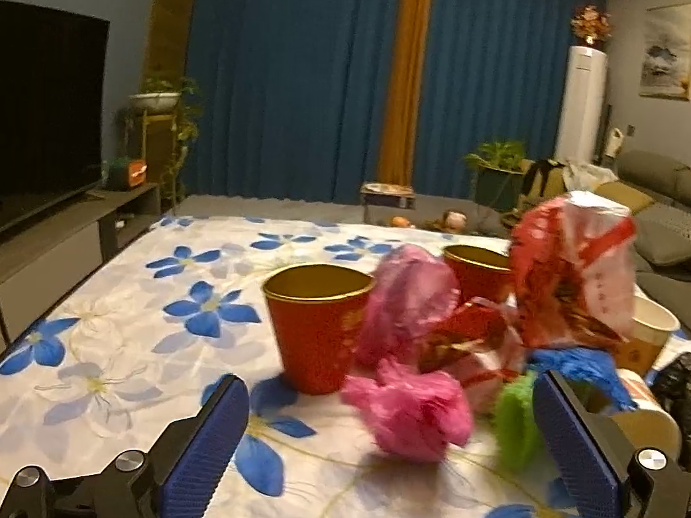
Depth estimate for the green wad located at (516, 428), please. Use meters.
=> 0.226
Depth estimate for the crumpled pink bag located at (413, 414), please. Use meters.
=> 0.220
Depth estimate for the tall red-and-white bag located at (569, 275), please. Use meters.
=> 0.299
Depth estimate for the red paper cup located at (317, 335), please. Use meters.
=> 0.265
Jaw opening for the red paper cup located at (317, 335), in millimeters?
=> 62
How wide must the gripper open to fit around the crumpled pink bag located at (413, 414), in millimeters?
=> 60
